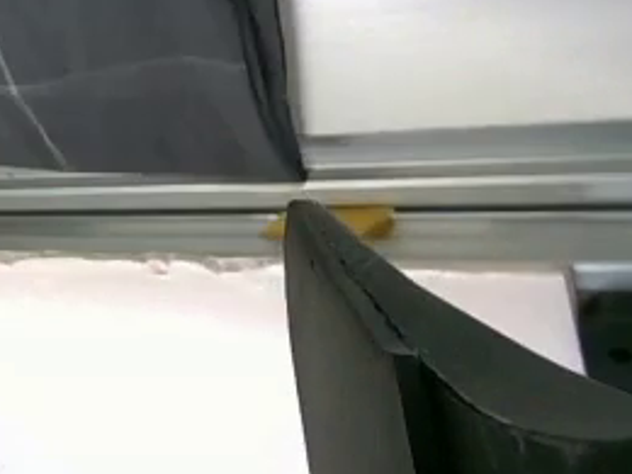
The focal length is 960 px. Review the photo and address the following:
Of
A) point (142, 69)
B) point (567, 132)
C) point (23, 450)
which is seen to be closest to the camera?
point (567, 132)

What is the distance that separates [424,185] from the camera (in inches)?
10.66

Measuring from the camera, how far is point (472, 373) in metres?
0.087

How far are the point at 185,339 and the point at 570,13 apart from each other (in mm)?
186

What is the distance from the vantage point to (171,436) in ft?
1.323

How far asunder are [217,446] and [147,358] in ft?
0.179

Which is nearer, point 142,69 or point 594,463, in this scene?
point 594,463

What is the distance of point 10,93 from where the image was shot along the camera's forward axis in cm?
28.7

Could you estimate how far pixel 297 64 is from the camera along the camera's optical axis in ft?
0.822

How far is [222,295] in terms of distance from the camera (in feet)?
1.062

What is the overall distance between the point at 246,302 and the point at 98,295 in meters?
0.060

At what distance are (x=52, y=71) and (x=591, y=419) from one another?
0.234 meters

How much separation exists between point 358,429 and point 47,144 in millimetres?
226

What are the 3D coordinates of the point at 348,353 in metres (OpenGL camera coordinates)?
(0.003, -0.012, -0.104)

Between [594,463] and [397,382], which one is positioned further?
[397,382]

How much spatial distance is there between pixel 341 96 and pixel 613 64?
0.067 m

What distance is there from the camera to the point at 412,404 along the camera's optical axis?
3.17 inches

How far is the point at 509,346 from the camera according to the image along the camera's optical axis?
0.096m

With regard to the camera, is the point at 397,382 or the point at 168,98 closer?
the point at 397,382

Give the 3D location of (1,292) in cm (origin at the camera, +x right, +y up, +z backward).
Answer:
(-12.2, -2.2, -36.4)

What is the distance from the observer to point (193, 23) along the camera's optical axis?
0.248 m

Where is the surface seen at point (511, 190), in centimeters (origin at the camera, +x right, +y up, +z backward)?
(5.1, 1.3, -26.4)

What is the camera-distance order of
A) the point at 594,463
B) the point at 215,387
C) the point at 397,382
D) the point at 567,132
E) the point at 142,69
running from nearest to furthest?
1. the point at 594,463
2. the point at 397,382
3. the point at 567,132
4. the point at 142,69
5. the point at 215,387
